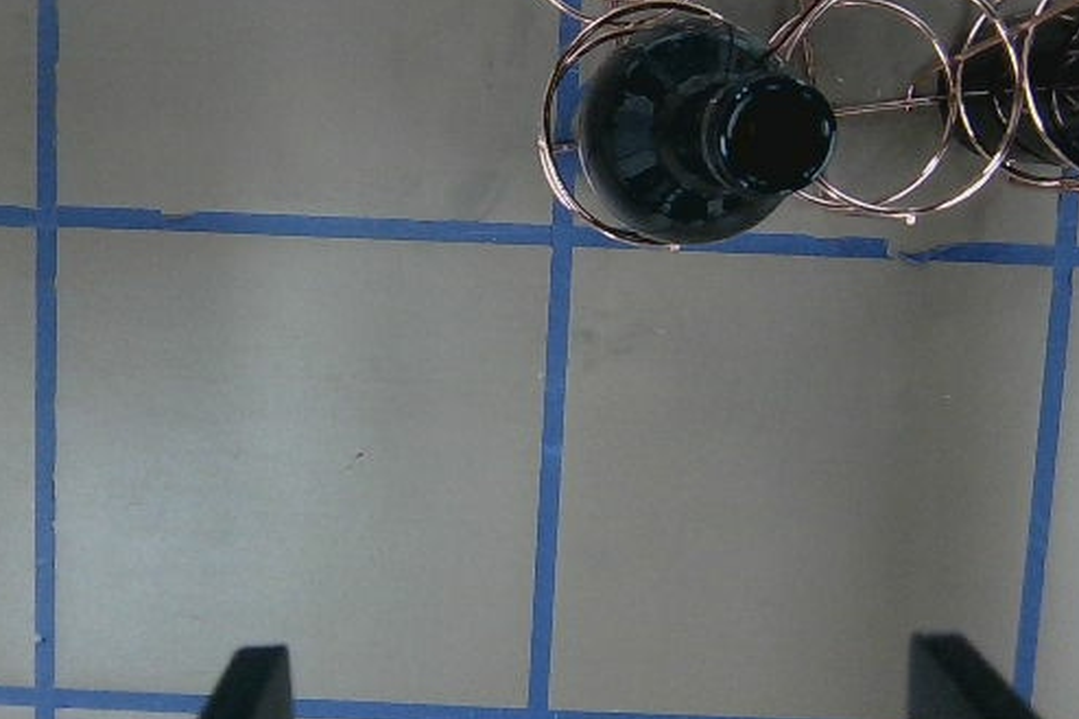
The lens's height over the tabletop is 18.8 in.
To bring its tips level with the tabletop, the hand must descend 12.7 in.
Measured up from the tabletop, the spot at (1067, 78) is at 4.7 in.
